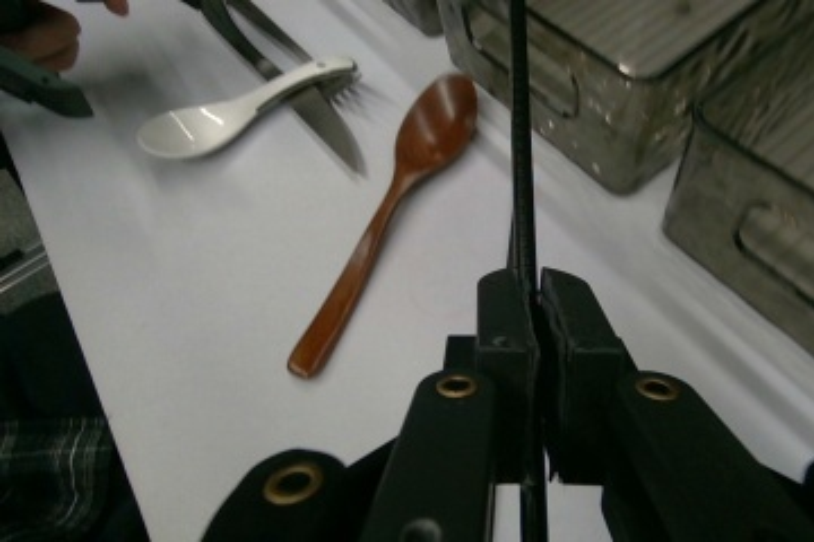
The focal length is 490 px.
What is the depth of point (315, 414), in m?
0.217
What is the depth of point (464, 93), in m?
0.268
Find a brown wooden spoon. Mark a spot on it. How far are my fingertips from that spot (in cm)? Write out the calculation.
Where the fingertips would meet: pixel (517, 299), depth ≈ 11.2 cm
Brown wooden spoon: pixel (437, 129), depth ≈ 26.3 cm
Ahead = object depth − fingertip depth = 26.3 − 11.2 = 15.1 cm
Right of the fingertips ≈ -3.1 cm
Down from the fingertips ≈ -8.2 cm
Total distance = √(ahead² + right² + down²) = √(15.1² + (-3.1)² + (-8.2)²) = 17.5 cm
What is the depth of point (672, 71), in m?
0.182
